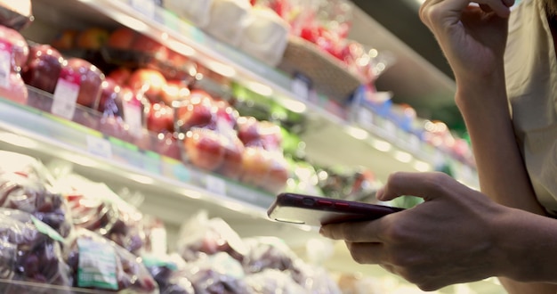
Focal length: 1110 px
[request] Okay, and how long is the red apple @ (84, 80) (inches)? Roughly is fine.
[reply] 3 inches end to end.
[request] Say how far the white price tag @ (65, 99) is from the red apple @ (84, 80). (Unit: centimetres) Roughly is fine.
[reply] The distance is about 5 centimetres.
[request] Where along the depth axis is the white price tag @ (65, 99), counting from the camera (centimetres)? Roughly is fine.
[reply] Roughly 170 centimetres from the viewpoint.
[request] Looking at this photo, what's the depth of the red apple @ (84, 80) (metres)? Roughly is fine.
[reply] 1.74 metres from the camera.
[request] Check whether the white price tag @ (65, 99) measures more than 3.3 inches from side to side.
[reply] Nope
